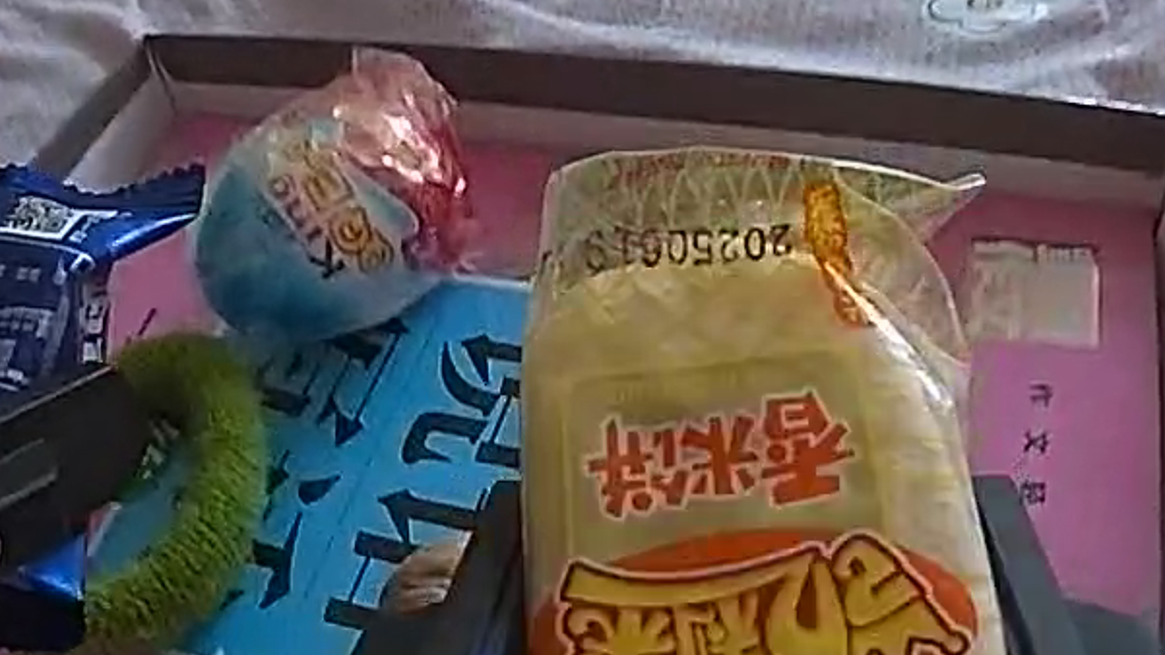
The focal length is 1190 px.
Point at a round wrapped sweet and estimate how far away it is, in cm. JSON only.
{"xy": [344, 208], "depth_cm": 25.2}
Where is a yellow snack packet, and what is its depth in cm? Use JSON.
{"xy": [749, 595], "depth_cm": 9.3}
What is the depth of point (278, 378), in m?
0.27
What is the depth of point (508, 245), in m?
0.30
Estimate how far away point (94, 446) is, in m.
0.14
